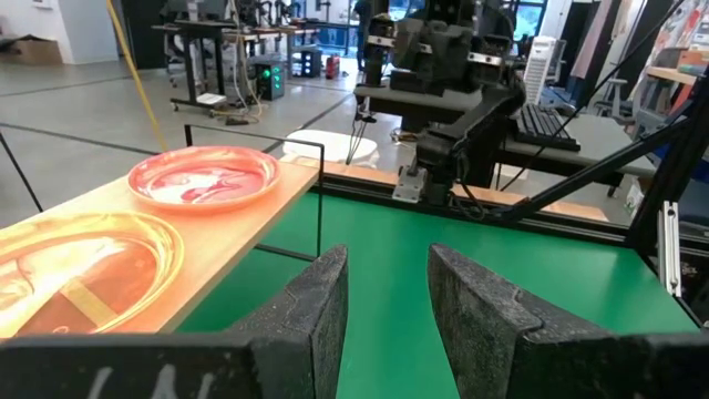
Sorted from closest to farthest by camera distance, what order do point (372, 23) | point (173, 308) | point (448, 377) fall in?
point (173, 308) → point (448, 377) → point (372, 23)

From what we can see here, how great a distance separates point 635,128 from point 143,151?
376.7 centimetres

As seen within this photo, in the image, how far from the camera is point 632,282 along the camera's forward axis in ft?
1.77

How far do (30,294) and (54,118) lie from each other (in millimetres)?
3975

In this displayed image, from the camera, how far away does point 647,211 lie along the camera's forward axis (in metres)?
0.60

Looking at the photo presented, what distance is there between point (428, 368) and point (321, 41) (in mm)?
5123

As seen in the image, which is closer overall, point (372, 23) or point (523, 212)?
point (372, 23)

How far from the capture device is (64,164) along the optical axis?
8.008 feet

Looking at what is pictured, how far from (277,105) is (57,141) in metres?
2.02

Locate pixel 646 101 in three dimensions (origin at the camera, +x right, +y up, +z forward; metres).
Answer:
(2.241, 0.786, 2.751)

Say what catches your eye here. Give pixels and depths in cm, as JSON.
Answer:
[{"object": "orange plate", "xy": [78, 266], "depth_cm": 25.6}, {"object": "pink plate", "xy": [205, 180], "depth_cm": 39.3}]

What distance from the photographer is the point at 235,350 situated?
0.04 metres

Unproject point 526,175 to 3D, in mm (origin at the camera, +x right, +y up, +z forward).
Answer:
(444, 71, 937)

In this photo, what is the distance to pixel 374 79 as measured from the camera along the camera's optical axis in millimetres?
1033

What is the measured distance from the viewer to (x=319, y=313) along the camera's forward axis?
0.07 meters

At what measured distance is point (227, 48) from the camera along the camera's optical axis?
376.6cm

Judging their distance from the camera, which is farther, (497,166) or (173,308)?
(497,166)

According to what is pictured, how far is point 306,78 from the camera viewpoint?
515.6 centimetres
